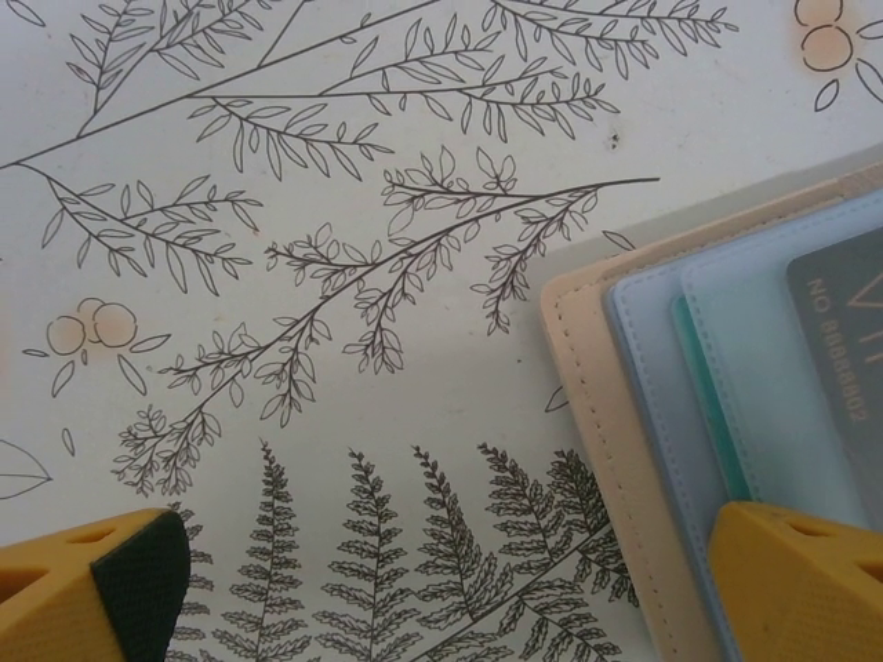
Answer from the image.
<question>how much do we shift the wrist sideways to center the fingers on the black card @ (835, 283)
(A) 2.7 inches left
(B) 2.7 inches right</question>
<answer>B</answer>
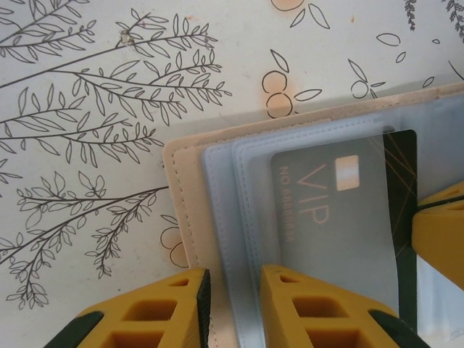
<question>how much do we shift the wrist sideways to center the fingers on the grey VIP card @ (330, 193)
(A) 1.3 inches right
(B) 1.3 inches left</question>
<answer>A</answer>
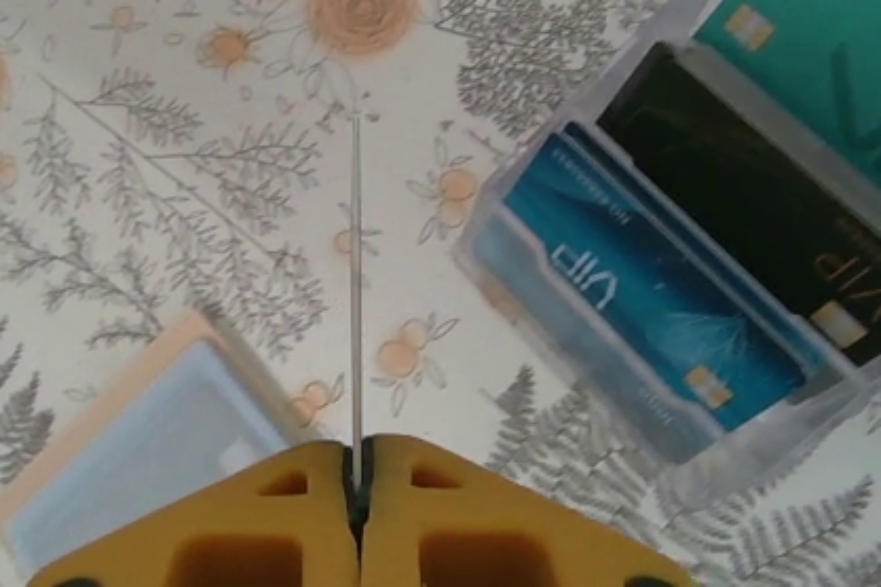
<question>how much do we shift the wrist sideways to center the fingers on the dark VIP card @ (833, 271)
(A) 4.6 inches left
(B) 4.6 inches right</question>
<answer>B</answer>
